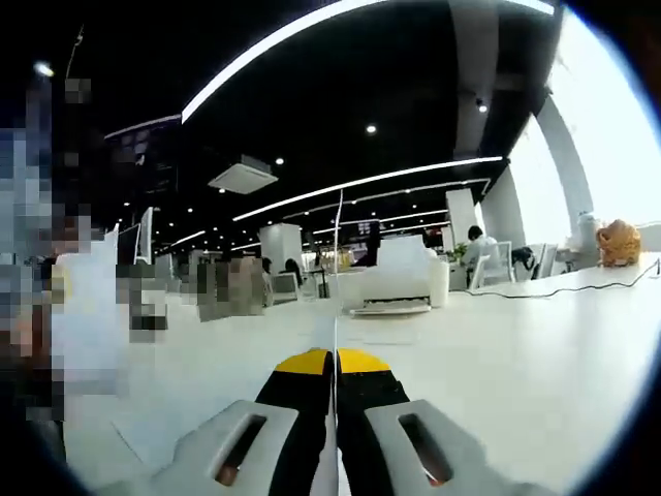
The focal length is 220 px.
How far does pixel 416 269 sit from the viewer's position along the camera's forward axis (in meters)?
0.671

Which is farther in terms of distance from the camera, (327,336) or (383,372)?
(327,336)

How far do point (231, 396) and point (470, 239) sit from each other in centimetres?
298.0

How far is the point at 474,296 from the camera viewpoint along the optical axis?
69.1cm

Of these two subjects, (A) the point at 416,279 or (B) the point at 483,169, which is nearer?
(A) the point at 416,279

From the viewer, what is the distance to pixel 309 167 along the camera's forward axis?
387.7 cm

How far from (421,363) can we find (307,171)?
162.25 inches

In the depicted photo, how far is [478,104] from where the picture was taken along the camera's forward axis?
1819mm

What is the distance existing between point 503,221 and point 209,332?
224.97 inches

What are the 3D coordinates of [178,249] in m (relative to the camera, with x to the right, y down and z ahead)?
(-4.546, -0.054, 5.334)

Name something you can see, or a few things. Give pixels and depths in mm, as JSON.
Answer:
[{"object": "white table", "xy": [496, 351], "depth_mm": 255}]

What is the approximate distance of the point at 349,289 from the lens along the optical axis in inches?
30.73

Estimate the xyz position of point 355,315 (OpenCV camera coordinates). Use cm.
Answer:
(8.6, 22.0, 72.0)

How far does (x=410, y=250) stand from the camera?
944 millimetres

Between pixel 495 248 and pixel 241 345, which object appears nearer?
pixel 241 345

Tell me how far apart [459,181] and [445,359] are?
5.491 m

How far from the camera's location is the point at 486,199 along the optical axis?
15.979ft

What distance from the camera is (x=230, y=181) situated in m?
3.297
